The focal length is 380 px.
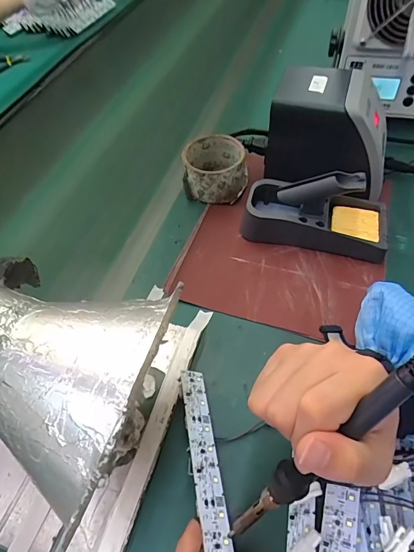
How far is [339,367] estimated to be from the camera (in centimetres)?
21.4

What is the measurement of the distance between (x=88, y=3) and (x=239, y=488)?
1.26 metres

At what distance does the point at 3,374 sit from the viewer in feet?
0.68

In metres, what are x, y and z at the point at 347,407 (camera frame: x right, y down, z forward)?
(0.072, 0.067, 0.193)

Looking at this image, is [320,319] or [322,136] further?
[322,136]

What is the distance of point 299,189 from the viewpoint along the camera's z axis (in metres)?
0.42

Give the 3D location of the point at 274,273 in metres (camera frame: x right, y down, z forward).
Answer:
(0.080, -0.003, 0.441)

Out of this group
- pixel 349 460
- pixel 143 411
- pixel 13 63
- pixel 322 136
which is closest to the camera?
pixel 349 460

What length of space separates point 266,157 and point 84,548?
1.538ft

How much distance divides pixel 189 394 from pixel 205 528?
4.05 inches

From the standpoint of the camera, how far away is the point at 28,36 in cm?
101.3

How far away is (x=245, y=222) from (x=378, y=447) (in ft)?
1.01

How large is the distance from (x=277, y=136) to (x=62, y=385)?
400 millimetres

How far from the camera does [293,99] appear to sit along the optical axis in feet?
1.44

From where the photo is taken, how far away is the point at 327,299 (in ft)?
1.35

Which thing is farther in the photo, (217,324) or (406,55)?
(406,55)

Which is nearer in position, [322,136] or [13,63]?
[322,136]

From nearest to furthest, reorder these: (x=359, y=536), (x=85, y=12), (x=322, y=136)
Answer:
(x=359, y=536) < (x=322, y=136) < (x=85, y=12)

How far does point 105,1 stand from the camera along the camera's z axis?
1.08 m

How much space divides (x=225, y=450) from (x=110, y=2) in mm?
1237

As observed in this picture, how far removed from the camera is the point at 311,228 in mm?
433

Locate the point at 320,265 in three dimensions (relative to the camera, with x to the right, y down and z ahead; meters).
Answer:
(0.133, -0.012, 0.442)

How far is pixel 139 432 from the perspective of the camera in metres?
0.33
